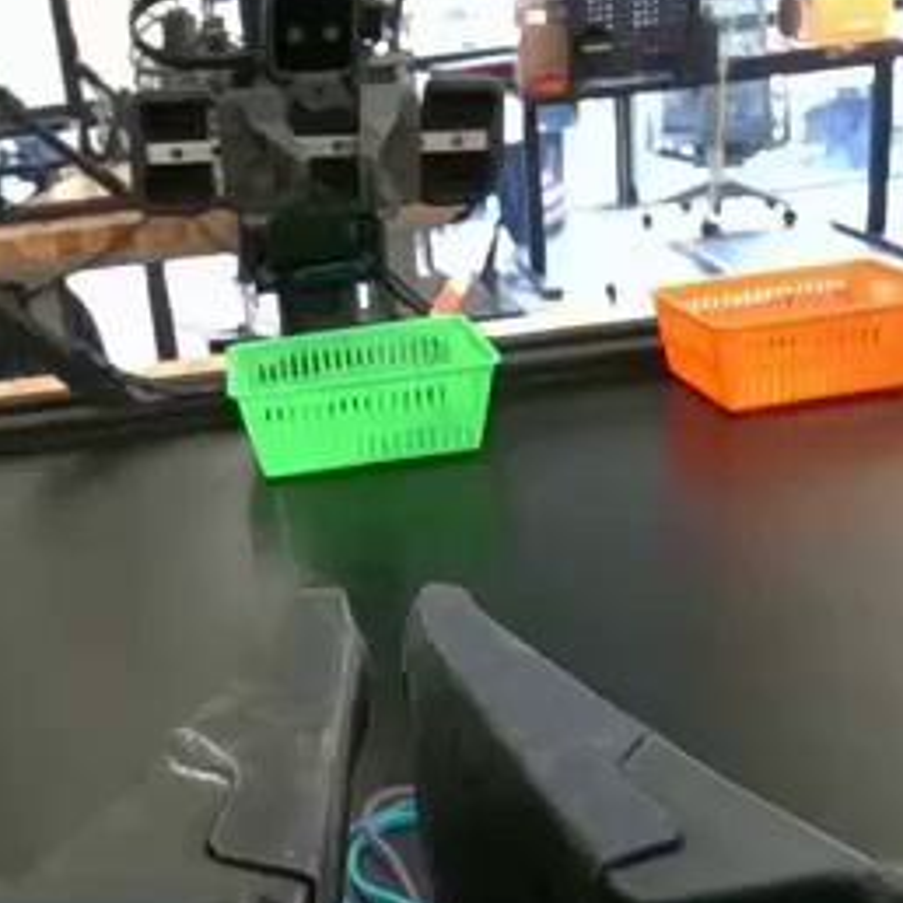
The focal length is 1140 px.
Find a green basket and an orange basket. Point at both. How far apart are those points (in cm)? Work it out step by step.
Green basket: pixel (358, 397), depth ≈ 63.5 cm
Orange basket: pixel (820, 334), depth ≈ 64.1 cm
Difference in the image plane ≈ 26.5 cm
Depth difference = 64.1 - 63.5 = 0.6 cm
Total distance = sqrt(difference in the image plane^2 + depth difference^2) = sqrt(26.5^2 + 0.6^2) = 26.5 cm
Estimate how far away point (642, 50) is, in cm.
293.2
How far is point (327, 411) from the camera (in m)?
0.64
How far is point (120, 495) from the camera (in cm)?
63.4
